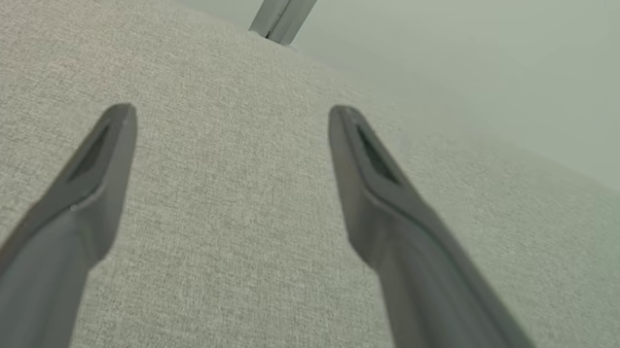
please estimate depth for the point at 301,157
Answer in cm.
About 32.5 cm.
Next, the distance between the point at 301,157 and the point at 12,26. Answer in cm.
Straight line: 20.7 cm.
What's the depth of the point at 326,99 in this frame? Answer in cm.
Around 40.8 cm.
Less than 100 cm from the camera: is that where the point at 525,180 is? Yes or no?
Yes.
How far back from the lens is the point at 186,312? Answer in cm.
About 21.2 cm from the camera.
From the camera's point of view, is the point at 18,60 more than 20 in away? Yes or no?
No.
